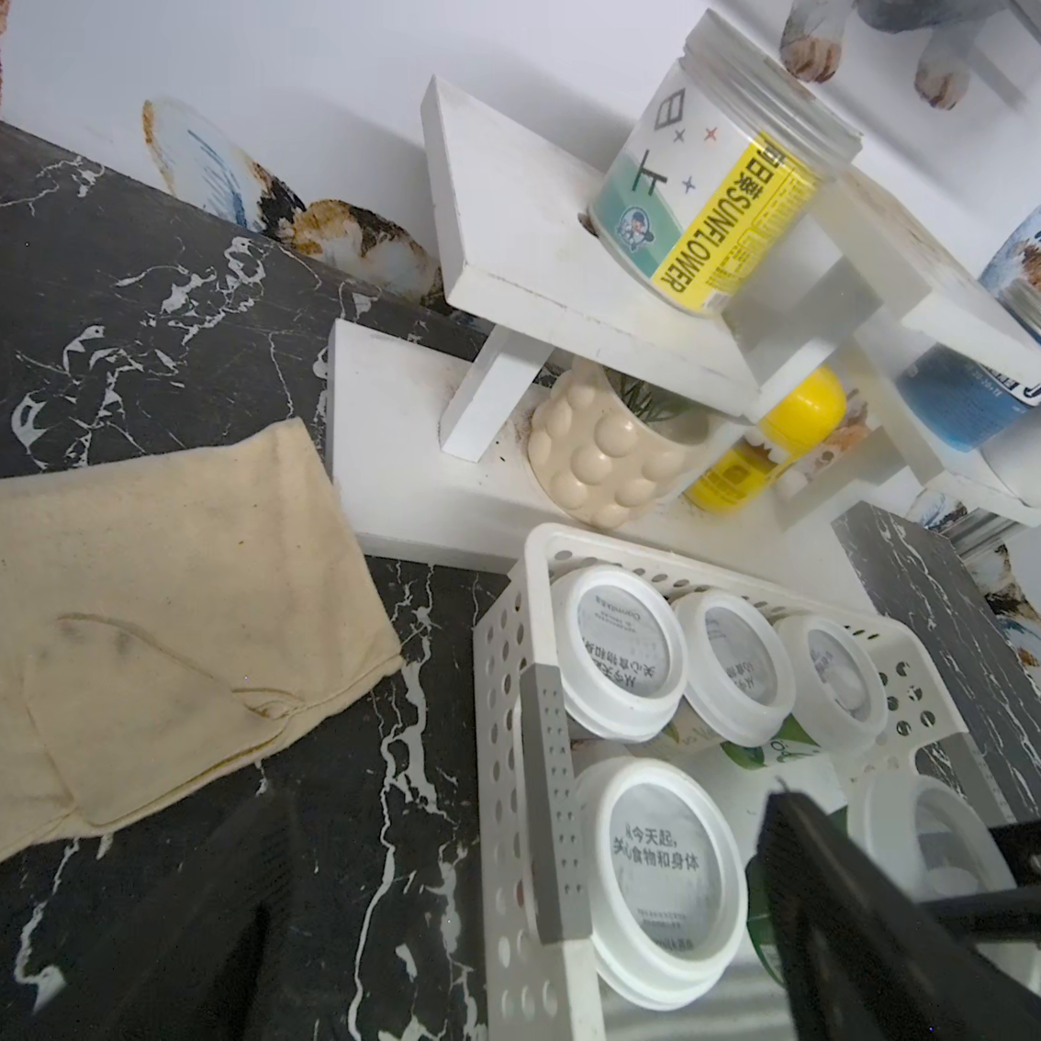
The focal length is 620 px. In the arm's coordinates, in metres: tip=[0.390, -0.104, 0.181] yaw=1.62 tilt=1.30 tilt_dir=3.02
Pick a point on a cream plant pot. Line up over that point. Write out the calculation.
Cream plant pot: at (605, 464)
Where the gripper would land: (283, 975)
Offset right in the image ≈ 0.108 m
Offset up in the image ≈ 0.223 m
Image right, in the arm's axes = (cos(yaw), sin(yaw)) = (cos(1.62), sin(1.62)) = (-0.049, 0.999)
Image up, in the arm's axes = (-sin(yaw), cos(yaw)) = (-0.999, -0.049)
Move = offset right × image right + offset up × image up = 0.108 × (-0.049, 0.999) + 0.223 × (-0.999, -0.049) = (-0.228, 0.097) m
New position = tip + move = (0.390, -0.104) + (-0.228, 0.097) = (0.162, -0.007) m
Distance to move = √((-0.228)² + 0.097²) = 0.248 m
Already lined up (within 0.02 m)? 0.248 ≥ 0.02, so no
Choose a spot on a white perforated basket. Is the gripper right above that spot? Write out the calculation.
White perforated basket: at (544, 1001)
Where the gripper would land: (283, 975)
Offset right in the image ≈ 0.072 m
Offset up in the image ≈ -0.006 m
Image right, in the arm's axes = (cos(yaw), sin(yaw)) = (cos(1.62), sin(1.62)) = (-0.049, 0.999)
Image up, in the arm's axes = (-sin(yaw), cos(yaw)) = (-0.999, -0.049)
Move = offset right × image right + offset up × image up = 0.072 × (-0.049, 0.999) + (-0.006) × (-0.999, -0.049) = (0.002, 0.072) m
New position = tip + move = (0.390, -0.104) + (0.002, 0.072) = (0.392, -0.032) m
Distance to move = √(0.002² + 0.072²) = 0.072 m
Lined up (within 0.02 m)? 0.072 ≥ 0.02, so no
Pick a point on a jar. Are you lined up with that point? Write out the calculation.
Jar: at (733, 148)
Where the gripper would land: (283, 975)
Offset right in the image ≈ 0.057 m
Offset up in the image ≈ 0.221 m
Image right, in the arm's axes = (cos(yaw), sin(yaw)) = (cos(1.62), sin(1.62)) = (-0.049, 0.999)
Image up, in the arm's axes = (-sin(yaw), cos(yaw)) = (-0.999, -0.049)
Move = offset right × image right + offset up × image up = 0.057 × (-0.049, 0.999) + 0.221 × (-0.999, -0.049) = (-0.224, 0.046) m
New position = tip + move = (0.390, -0.104) + (-0.224, 0.046) = (0.166, -0.058) m
Distance to move = √((-0.224)² + 0.046²) = 0.229 m
Lined up (within 0.02 m)? 0.229 ≥ 0.02, so no
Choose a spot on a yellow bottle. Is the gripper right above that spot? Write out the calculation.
Yellow bottle: at (807, 415)
Where the gripper would land: (283, 975)
Offset right in the image ≈ 0.242 m
Offset up in the image ≈ 0.289 m
Image right, in the arm's axes = (cos(yaw), sin(yaw)) = (cos(1.62), sin(1.62)) = (-0.049, 0.999)
Image up, in the arm's axes = (-sin(yaw), cos(yaw)) = (-0.999, -0.049)
Move = offset right × image right + offset up × image up = 0.242 × (-0.049, 0.999) + 0.289 × (-0.999, -0.049) = (-0.301, 0.228) m
New position = tip + move = (0.390, -0.104) + (-0.301, 0.228) = (0.089, 0.124) m
Distance to move = √((-0.301)² + 0.228²) = 0.378 m
Lined up (within 0.02 m)? 0.378 ≥ 0.02, so no
